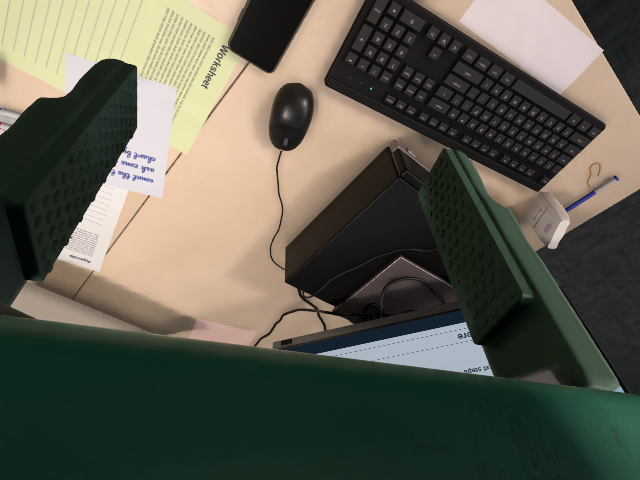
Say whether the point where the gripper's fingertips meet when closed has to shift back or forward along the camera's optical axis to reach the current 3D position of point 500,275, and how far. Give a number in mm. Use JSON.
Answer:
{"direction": "back", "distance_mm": 37}

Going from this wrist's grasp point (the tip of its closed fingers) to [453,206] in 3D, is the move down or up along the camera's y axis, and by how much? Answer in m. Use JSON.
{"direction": "down", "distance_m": 0.025}

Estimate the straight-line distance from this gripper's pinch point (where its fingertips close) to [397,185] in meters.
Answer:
0.476

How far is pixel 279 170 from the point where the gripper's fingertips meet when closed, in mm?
556

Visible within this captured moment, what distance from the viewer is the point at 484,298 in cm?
10.9

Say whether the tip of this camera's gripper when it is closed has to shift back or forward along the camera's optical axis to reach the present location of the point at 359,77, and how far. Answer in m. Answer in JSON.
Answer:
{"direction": "forward", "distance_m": 0.432}

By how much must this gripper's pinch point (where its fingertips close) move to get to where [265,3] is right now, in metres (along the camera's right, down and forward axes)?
(-0.060, -0.264, 0.367)

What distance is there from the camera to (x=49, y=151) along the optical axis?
8.3 cm

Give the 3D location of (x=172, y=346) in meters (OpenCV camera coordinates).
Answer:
(-0.017, 0.012, 0.047)

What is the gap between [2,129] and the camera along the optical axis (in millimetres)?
607

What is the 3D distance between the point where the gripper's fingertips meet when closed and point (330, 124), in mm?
515

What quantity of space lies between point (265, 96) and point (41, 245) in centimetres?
56.2

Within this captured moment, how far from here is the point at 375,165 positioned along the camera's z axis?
25.97 inches

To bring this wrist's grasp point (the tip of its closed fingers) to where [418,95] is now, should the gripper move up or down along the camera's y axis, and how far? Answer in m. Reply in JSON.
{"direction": "up", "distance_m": 0.175}

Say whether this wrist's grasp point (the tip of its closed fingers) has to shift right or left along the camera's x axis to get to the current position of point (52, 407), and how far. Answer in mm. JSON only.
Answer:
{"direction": "left", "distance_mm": 17}

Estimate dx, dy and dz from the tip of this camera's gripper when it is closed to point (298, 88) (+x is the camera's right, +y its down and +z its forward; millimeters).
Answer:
(-23, -183, 439)

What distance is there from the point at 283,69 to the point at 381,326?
0.430 metres

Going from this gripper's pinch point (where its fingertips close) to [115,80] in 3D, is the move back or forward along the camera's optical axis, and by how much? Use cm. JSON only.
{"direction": "back", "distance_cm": 2.9}

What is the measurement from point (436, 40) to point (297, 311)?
63.7 cm

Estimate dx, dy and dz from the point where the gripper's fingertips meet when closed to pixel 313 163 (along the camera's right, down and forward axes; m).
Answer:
(-0.003, -0.094, 0.540)
